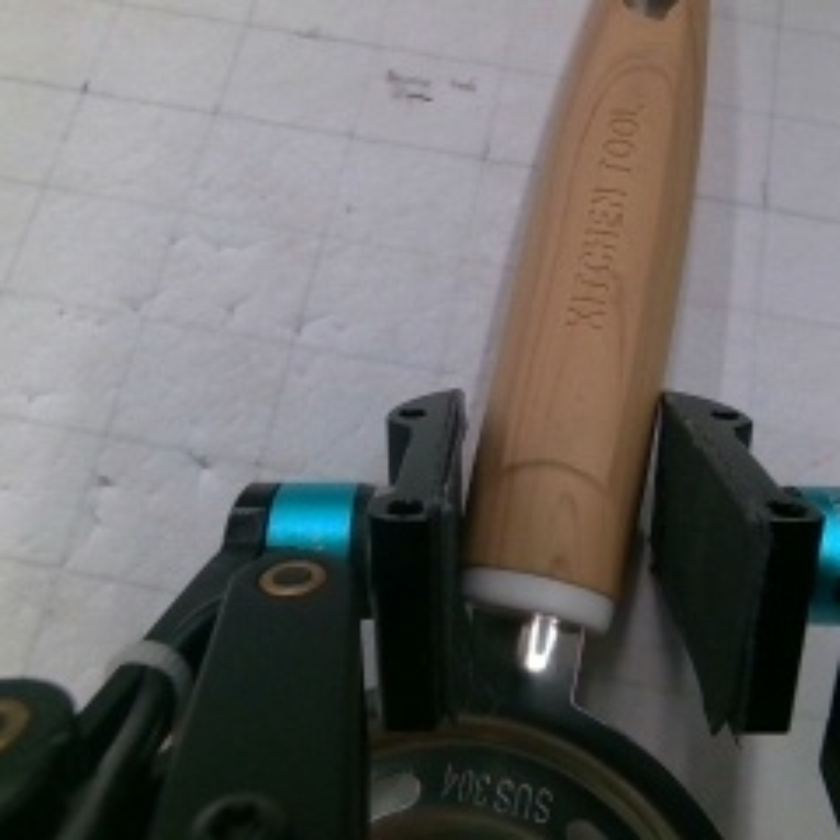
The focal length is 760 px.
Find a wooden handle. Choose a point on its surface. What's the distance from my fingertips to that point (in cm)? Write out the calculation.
Where the fingertips would meet: pixel (551, 469), depth ≈ 11.4 cm
Wooden handle: pixel (586, 334), depth ≈ 8.9 cm
Forward = object depth − fingertip depth = 8.9 − 11.4 = -2.5 cm
Right of the fingertips ≈ 0.2 cm
Down from the fingertips ≈ -1.7 cm
Total distance = √(forward² + right² + down²) = √((-2.5)² + 0.2² + (-1.7)²) = 3.0 cm
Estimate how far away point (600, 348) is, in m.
0.088
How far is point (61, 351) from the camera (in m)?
0.117
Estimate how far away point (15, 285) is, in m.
0.120
